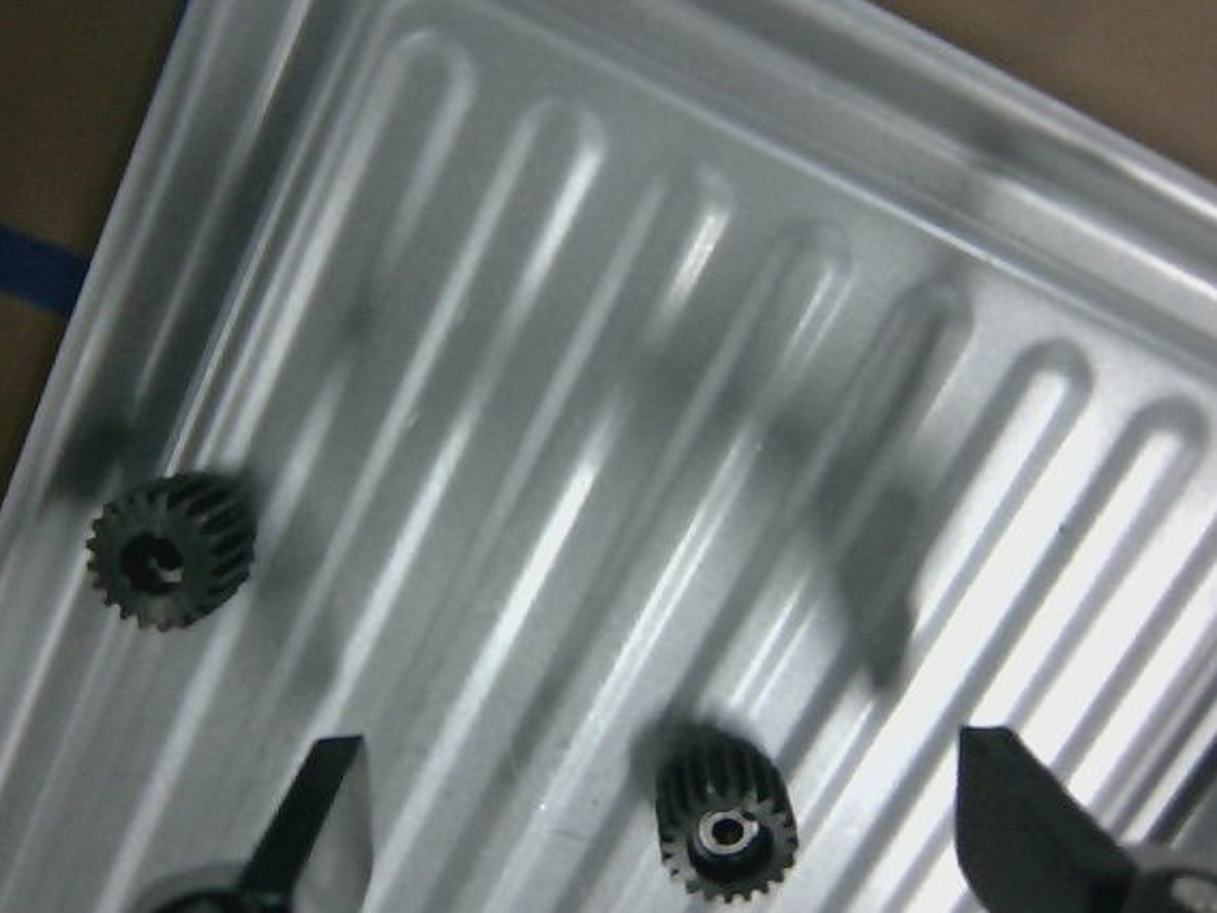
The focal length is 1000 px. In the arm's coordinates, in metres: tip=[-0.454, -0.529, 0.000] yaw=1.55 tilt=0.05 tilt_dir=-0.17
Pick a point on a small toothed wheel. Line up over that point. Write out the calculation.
Small toothed wheel: at (172, 547)
Going straight down, the gripper lands at: (656, 756)
Offset right in the image ≈ -0.071 m
Offset up in the image ≈ 0.040 m
Image right, in the arm's axes = (cos(yaw), sin(yaw)) = (cos(1.55), sin(1.55)) = (0.021, 1.000)
Image up, in the arm's axes = (-sin(yaw), cos(yaw)) = (-1.000, 0.021)
Move = offset right × image right + offset up × image up = -0.071 × (0.021, 1.000) + 0.040 × (-1.000, 0.021) = (-0.041, -0.070) m
Goal = tip + move = (-0.454, -0.529) + (-0.041, -0.070) = (-0.495, -0.599) m
Length of the move = √((-0.041)² + (-0.070)²) = 0.081 m
Lined up to begin with (within 0.02 m)? 0.081 ≥ 0.02, so no
